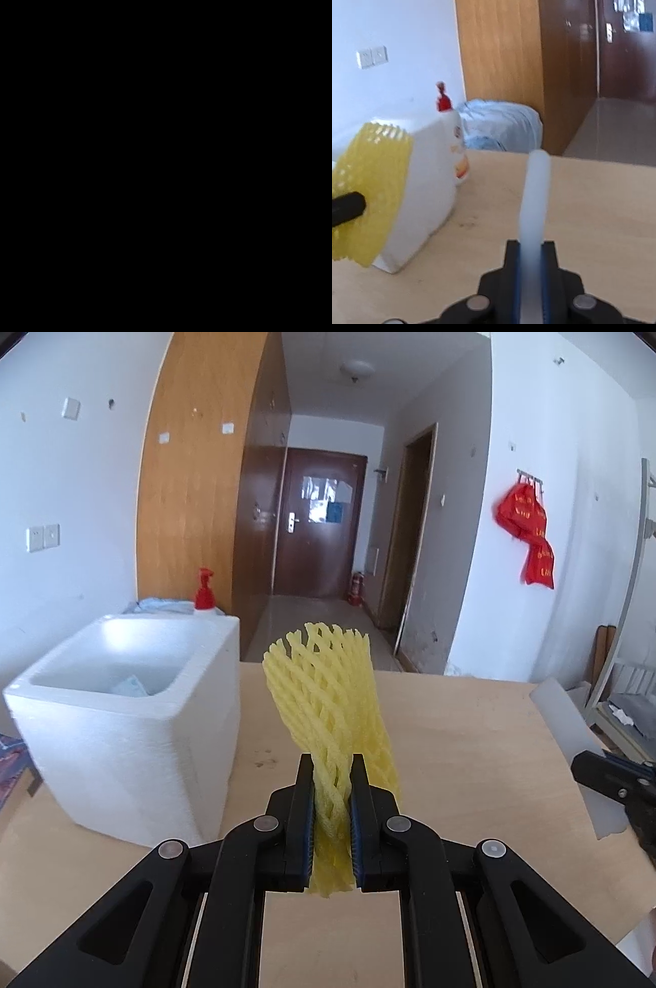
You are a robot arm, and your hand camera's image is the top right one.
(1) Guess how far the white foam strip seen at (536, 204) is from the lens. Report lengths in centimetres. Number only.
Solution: 12.5
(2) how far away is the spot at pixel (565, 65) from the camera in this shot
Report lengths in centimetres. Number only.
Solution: 209.8
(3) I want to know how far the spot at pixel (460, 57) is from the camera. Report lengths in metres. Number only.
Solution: 1.845
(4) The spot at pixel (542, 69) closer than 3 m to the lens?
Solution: yep
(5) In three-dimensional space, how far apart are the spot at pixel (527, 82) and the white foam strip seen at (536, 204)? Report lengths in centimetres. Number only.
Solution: 168.5
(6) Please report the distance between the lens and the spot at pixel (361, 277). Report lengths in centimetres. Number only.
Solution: 34.0
